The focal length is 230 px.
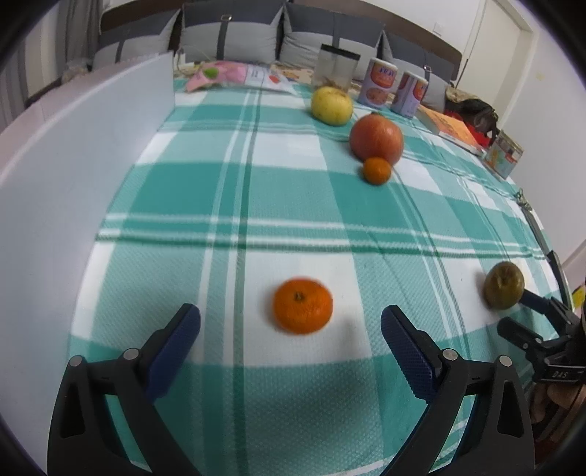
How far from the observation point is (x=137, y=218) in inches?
5.96

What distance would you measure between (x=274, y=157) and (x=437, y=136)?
0.46 meters

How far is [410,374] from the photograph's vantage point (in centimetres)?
7.3

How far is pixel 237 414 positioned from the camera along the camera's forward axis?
0.09 meters

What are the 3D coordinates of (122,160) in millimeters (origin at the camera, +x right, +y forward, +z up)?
(-163, 164, 79)

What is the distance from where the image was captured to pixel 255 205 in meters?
0.18

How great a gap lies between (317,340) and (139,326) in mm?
108

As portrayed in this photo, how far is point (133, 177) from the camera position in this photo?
178 millimetres

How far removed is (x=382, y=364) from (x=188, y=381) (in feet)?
0.37

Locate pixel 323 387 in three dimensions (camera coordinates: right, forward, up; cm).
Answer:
(1.9, 10.6, -8.1)

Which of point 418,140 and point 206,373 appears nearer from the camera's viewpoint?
point 206,373

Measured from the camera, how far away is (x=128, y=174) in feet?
0.59

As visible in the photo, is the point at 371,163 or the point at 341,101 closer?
the point at 371,163

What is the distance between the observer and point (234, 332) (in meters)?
0.12

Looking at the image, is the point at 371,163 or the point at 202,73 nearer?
the point at 371,163

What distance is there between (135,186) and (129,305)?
0.12 metres

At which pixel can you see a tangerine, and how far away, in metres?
(303, 305), 0.112 metres

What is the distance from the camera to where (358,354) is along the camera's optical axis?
0.12 metres
